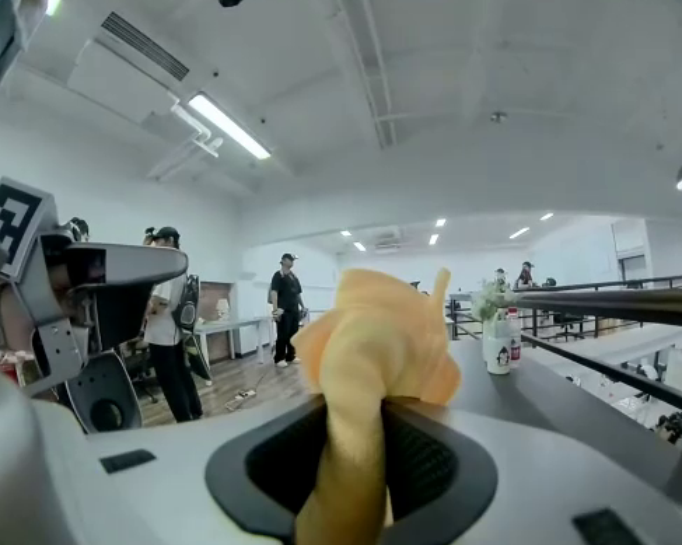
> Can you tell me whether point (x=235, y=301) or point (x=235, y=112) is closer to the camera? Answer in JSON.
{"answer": "point (x=235, y=112)"}
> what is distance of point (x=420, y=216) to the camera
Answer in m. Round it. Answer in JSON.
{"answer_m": 2.8}
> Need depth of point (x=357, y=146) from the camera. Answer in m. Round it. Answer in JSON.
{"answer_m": 3.1}
